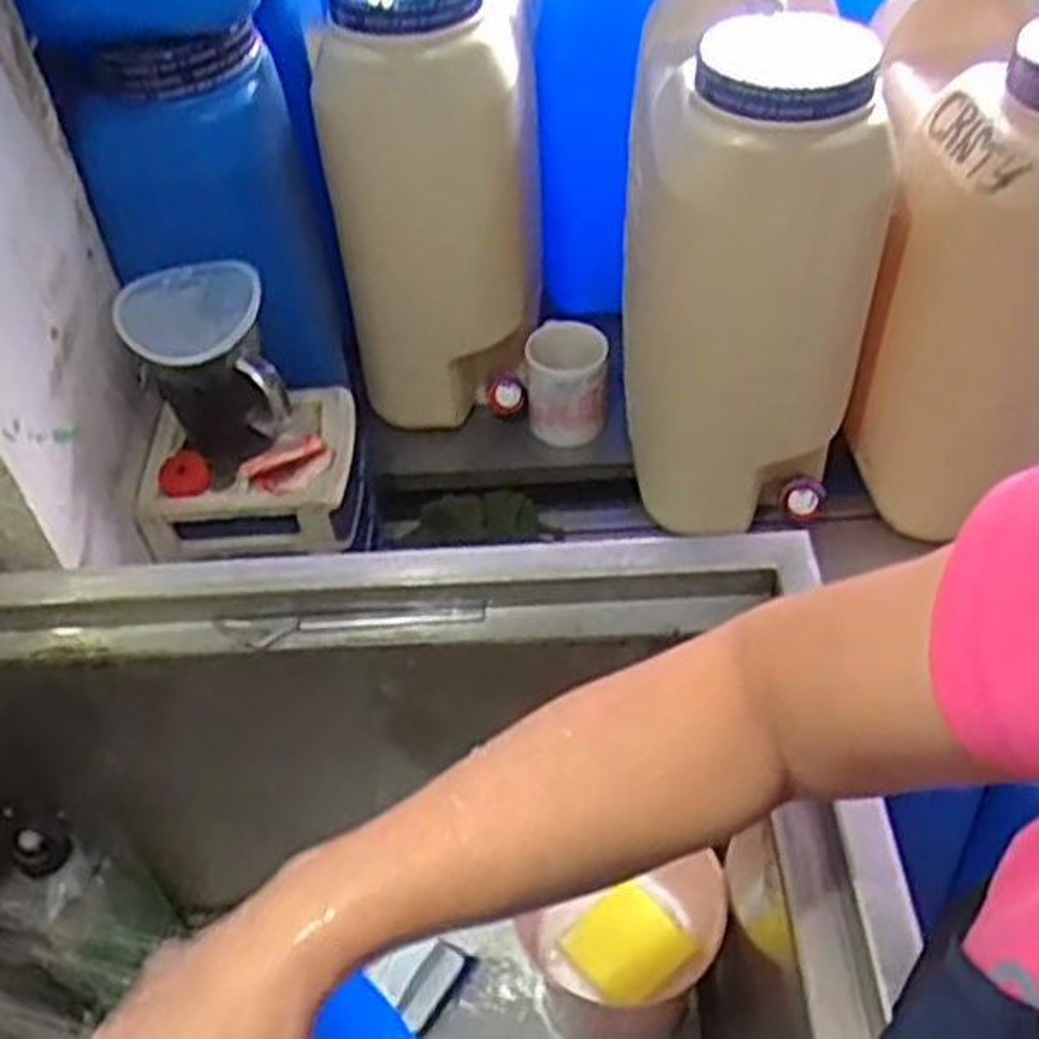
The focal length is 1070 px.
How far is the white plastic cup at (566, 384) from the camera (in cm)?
106.9
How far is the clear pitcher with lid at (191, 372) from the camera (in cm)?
82.3
